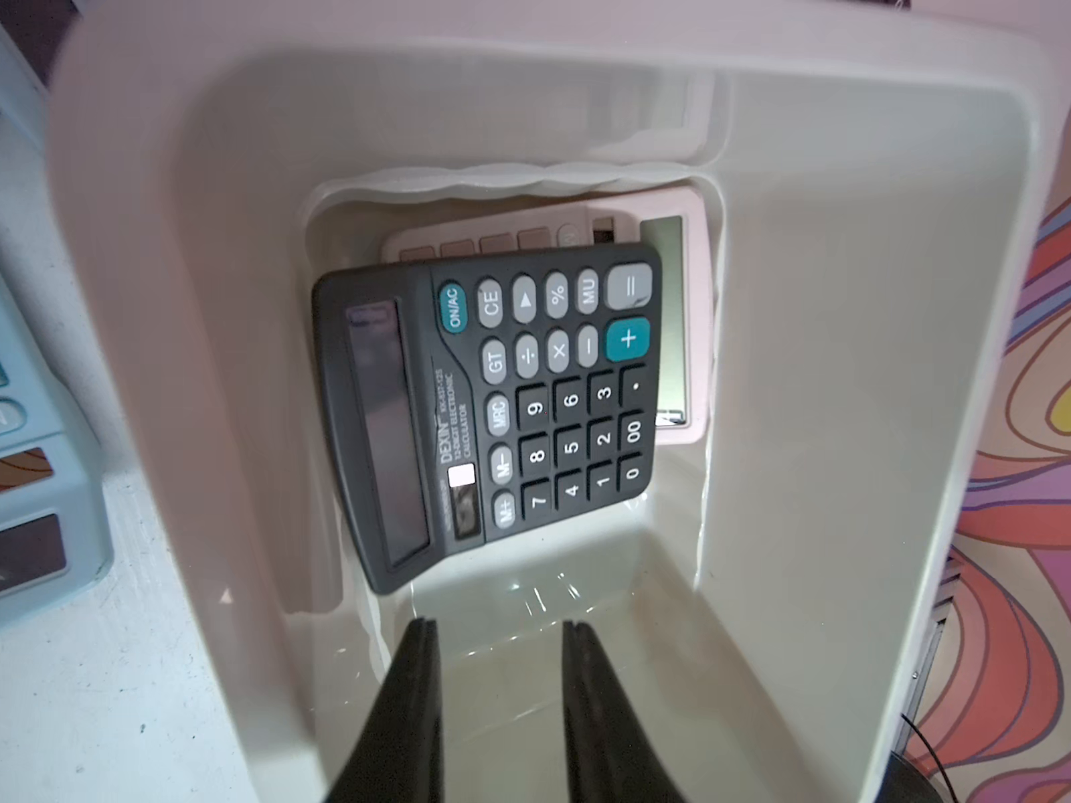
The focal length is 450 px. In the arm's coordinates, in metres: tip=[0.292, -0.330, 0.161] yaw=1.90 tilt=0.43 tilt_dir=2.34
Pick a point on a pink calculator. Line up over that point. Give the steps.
Pink calculator: at (695, 314)
Going straight down, the gripper lands at: (437, 464)
Error right in the picture ≈ 0.134 m
Error up in the picture ≈ 0.047 m
Picture right, in the arm's axes = (cos(yaw), sin(yaw)) = (cos(1.90), sin(1.90)) = (-0.323, 0.946)
Picture up, in the arm's axes = (-sin(yaw), cos(yaw)) = (-0.946, -0.323)
Move = error right × picture right + error up × picture up = 0.134 × (-0.323, 0.946) + 0.047 × (-0.946, -0.323) = (-0.088, 0.112) m
Target = tip + move = (0.292, -0.330) + (-0.088, 0.112) = (0.204, -0.218) m
Length of the move = √((-0.088)² + 0.112²) = 0.142 m
Lined up before moving (within 0.02 m)? 0.142 ≥ 0.02, so no
